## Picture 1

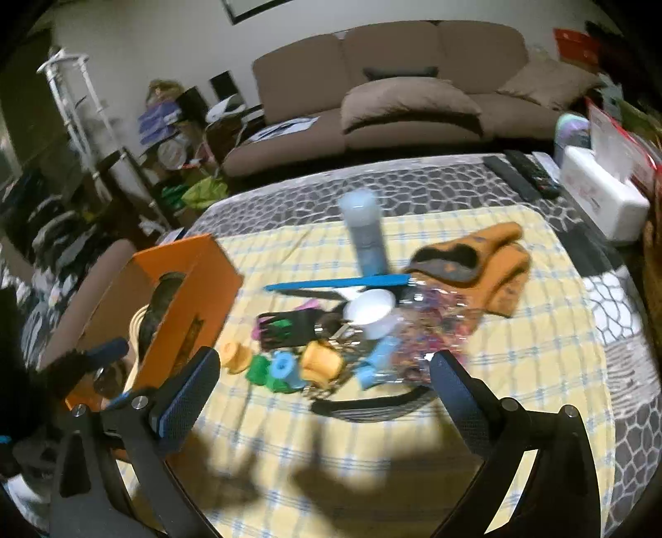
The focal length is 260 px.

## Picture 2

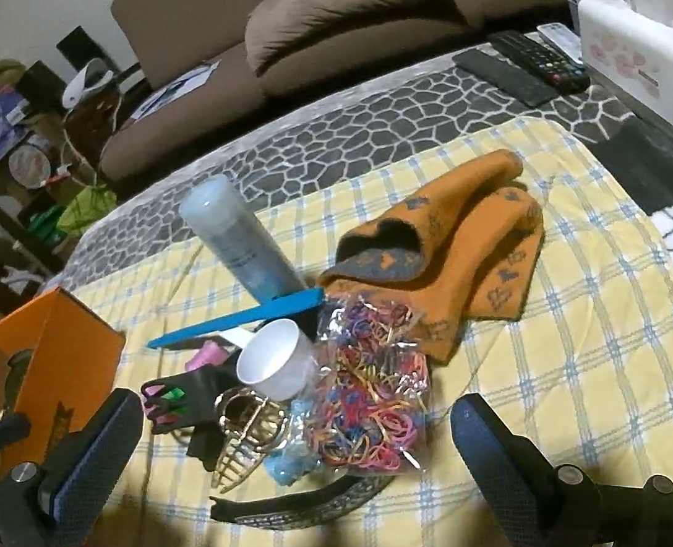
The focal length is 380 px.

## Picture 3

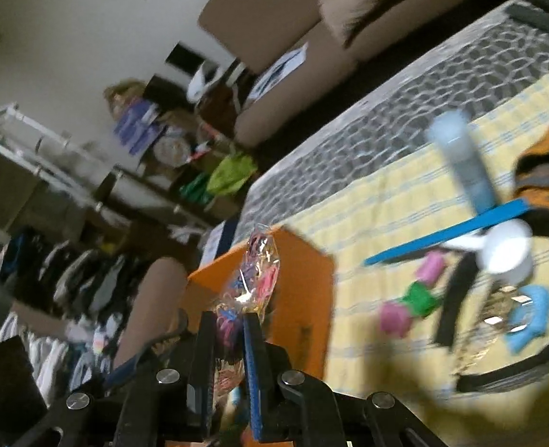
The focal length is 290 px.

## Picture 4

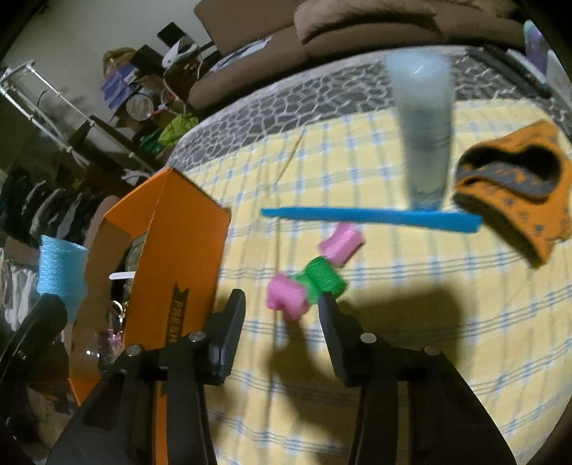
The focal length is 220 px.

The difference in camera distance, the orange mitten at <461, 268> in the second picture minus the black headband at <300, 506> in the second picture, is 4.3 centimetres.
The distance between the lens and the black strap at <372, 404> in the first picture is 17.9 centimetres.
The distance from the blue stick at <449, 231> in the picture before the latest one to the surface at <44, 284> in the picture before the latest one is 130.1 centimetres.
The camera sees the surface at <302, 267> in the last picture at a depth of 18.0 centimetres.
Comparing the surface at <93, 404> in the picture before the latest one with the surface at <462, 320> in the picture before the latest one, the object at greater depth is the surface at <462, 320> in the picture before the latest one.
